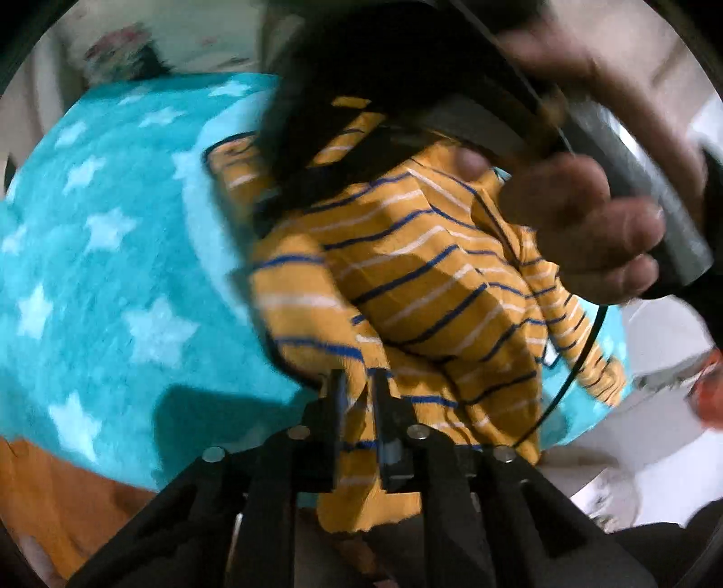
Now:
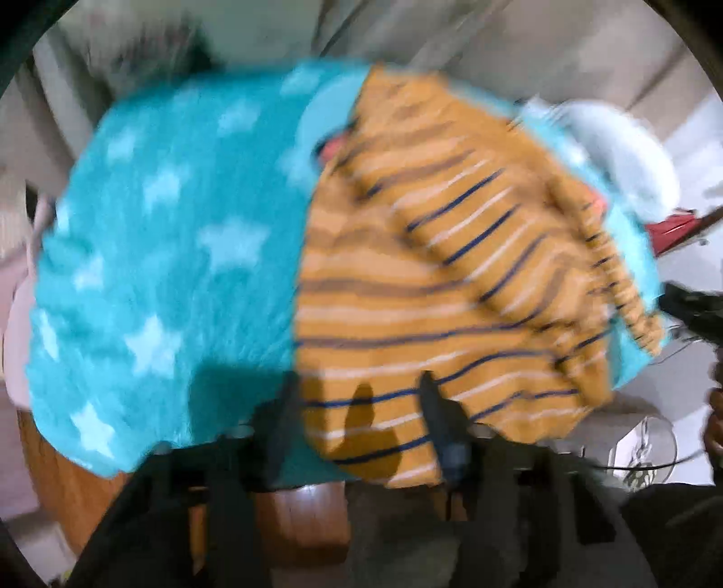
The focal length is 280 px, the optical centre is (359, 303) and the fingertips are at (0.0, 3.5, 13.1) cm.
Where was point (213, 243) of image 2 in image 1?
[95, 225]
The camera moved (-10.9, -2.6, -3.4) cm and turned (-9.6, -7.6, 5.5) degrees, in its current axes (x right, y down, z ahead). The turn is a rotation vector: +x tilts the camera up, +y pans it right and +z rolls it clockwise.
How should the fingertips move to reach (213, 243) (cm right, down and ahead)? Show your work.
Same point in image 1: (95, 225)
Lens distortion: too large to triangulate
Depth: about 22.7 cm
Right of the camera: about -13.5 cm
Down from the camera: about -5.5 cm
Offset = (right, down, depth) - fingertips = (-13.5, -5.5, 22.7) - (0.0, 3.5, 13.1) = (-13.5, -9.0, 9.6) cm
Is that point where the fingertips would close? no
